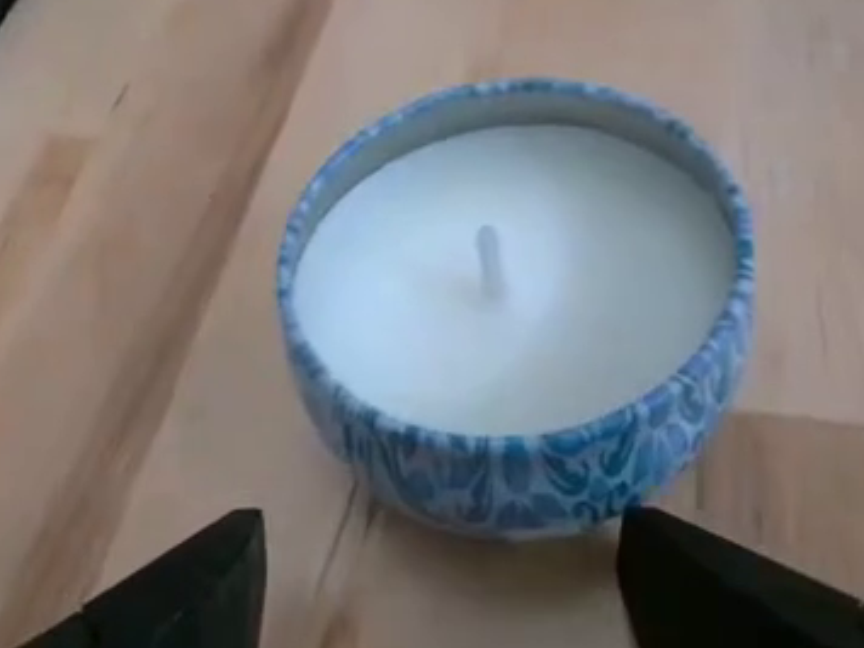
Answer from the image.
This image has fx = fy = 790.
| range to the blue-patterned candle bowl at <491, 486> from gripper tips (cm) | 2.5 |
